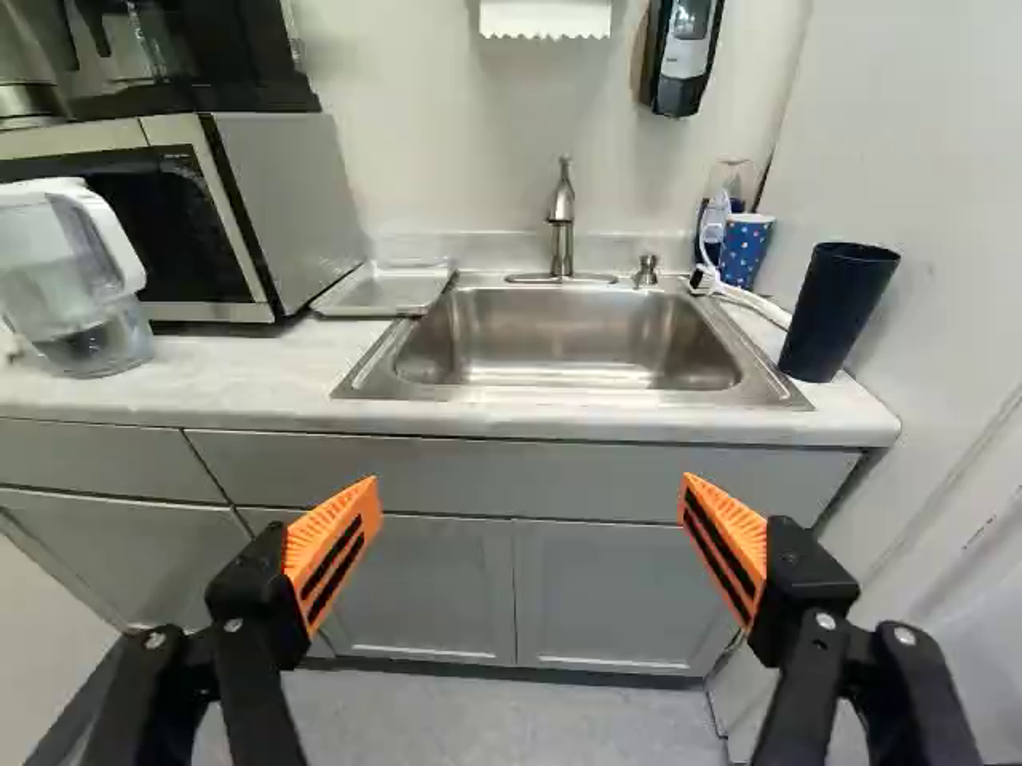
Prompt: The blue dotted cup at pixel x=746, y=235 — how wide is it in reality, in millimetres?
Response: From the image, the width of the blue dotted cup at pixel x=746, y=235 is estimated at 85 mm.

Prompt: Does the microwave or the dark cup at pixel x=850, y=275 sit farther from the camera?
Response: Between the microwave and the dark cup at pixel x=850, y=275, the object deeper in the scene is the microwave.

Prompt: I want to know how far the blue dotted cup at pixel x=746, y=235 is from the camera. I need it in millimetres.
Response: In camera coordinates, the blue dotted cup at pixel x=746, y=235 has a depth of 740 mm.

